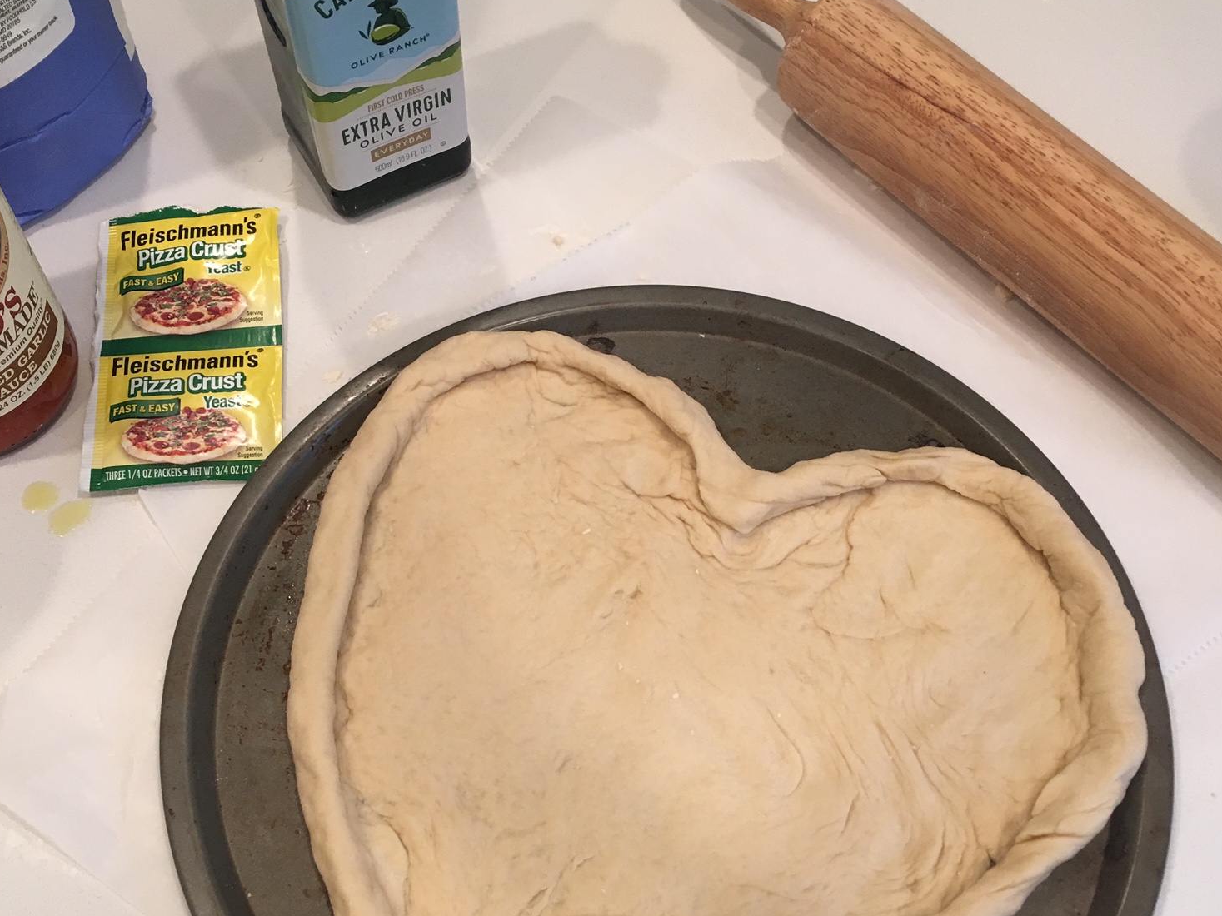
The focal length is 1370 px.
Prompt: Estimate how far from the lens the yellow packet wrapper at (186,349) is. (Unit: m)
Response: Looks like 0.542 m.

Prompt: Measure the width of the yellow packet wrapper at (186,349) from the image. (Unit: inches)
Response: The yellow packet wrapper at (186,349): about 2.9 in.

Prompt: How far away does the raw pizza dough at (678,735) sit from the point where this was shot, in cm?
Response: 46.8 cm, roughly.

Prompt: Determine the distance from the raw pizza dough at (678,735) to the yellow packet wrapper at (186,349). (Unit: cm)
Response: Around 24.8 cm.

